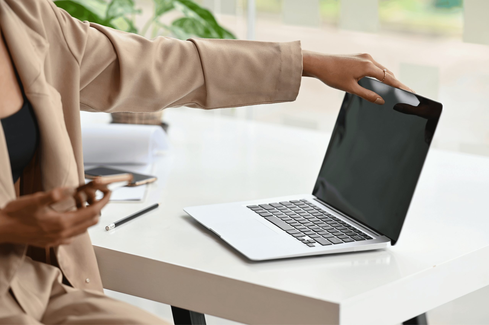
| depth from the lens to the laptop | 1.26 m. |
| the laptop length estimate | 0.35 m. |
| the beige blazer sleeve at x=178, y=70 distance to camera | 1.24 m. |
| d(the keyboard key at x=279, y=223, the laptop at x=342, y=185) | 0.14 m. |
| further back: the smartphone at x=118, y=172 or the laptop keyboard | The smartphone. |
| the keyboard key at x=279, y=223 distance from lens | 1.18 m. |
